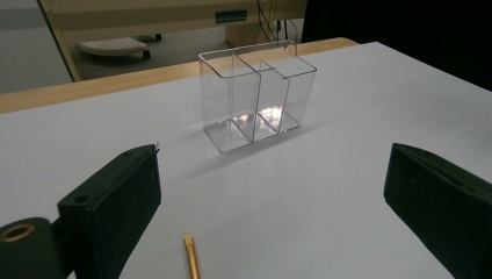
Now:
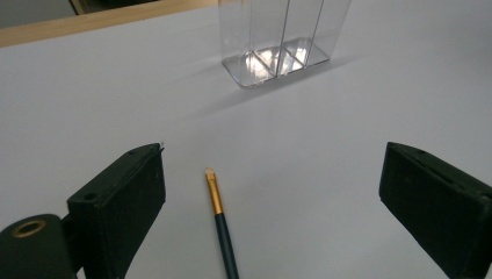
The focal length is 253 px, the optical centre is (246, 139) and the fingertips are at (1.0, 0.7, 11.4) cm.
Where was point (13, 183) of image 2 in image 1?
out of view
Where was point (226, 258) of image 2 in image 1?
out of view
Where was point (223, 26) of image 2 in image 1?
[204, 95]
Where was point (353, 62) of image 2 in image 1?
[321, 127]
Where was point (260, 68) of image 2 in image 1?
[238, 134]
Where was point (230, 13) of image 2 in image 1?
[210, 83]
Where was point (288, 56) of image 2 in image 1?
[263, 123]
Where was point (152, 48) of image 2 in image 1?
[140, 114]
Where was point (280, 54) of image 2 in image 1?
[255, 120]
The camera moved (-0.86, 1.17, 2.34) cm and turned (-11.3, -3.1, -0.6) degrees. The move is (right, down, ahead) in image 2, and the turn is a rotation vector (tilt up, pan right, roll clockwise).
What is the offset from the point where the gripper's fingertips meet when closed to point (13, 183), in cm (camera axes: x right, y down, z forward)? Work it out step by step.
In image 1: out of view, so can't triangulate
Depth by eye ≈ 19.6 cm
Right of the camera ≈ -18.3 cm
Down from the camera ≈ 3.4 cm
Offset = (right, down, depth) - fingertips = (-18.3, 3.4, 19.6) - (1.0, 0.7, 11.4) = (-19.3, 2.7, 8.2) cm
If I closed now, would that point be between the fingertips? no
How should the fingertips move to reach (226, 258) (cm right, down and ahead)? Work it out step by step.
In image 1: out of view, so can't triangulate
Depth by eye ≈ 16.7 cm
Right of the camera = (x - centre x) × depth / focal length = (226 - 246) × 16.7 / 253 = -1.3 cm
Down from the camera = (y - centre y) × depth / focal length = (258 - 139) × 16.7 / 253 = 7.9 cm
Offset = (right, down, depth) - fingertips = (-1.3, 7.9, 16.7) - (1.0, 0.7, 11.4) = (-2.3, 7.2, 5.3) cm
If I closed now, would that point be between the fingertips? no
